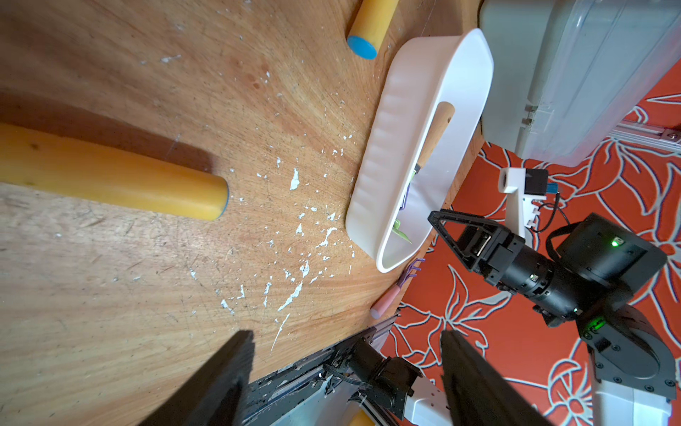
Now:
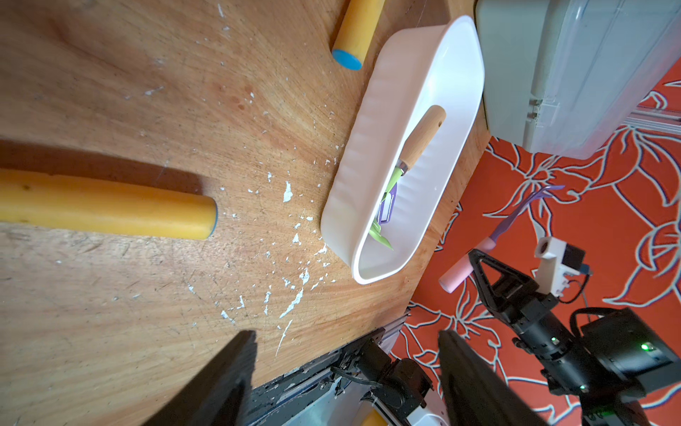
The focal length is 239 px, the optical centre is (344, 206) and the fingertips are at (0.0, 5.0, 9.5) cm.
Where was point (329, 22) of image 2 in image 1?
[347, 9]
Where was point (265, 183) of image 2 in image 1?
[273, 168]
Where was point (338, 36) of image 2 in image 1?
[355, 23]
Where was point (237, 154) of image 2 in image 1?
[249, 135]
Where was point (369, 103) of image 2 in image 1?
[388, 100]
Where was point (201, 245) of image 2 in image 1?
[206, 228]
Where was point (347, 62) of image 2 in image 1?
[361, 50]
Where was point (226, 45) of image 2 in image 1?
[246, 19]
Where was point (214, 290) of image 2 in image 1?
[216, 277]
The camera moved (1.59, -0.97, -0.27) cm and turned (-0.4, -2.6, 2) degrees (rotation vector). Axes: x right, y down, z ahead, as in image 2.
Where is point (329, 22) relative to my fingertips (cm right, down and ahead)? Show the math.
Same point in image 1: (347, 9)
Lens distortion: small
Corrected for the turn = (347, 9) rotated by (0.4, 2.6, -2) degrees = (351, 6)
Disparity in x = 351 - 329 = 22 px
Pixels from centre = 351 - 344 = 7 px
Depth = (focal length * move right - pixels from centre * move ahead) / disparity = (239 * 1.59 - 7 * (-0.27)) / 22 = (380.01 - (-1.89)) / 22 = 381.9 / 22 = 17.4 cm
Right of the camera ~ -1.1 cm
Down from the camera ~ -12.5 cm
Offset = (right, down, depth) - fingertips = (-1.1, -12.5, 17.4) - (0.0, 5.0, 9.5) = (-1.1, -17.5, 7.9) cm
Between the fingers? no
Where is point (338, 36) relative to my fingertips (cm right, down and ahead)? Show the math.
Same point in image 1: (355, 23)
Lens distortion: small
Corrected for the turn = (355, 23) rotated by (0.4, 2.6, -2) degrees = (360, 19)
Disparity in x = 360 - 338 = 22 px
Pixels from centre = 360 - 344 = 16 px
Depth = (focal length * move right - pixels from centre * move ahead) / disparity = (239 * 1.59 - 16 * (-0.27)) / 22 = (380.01 - (-4.32)) / 22 = 384.33 / 22 = 17.5 cm
Right of the camera ~ -0.4 cm
Down from the camera ~ -11.6 cm
Offset = (right, down, depth) - fingertips = (-0.4, -11.6, 17.5) - (0.0, 5.0, 9.5) = (-0.4, -16.6, 8.0) cm
Between the fingers? no
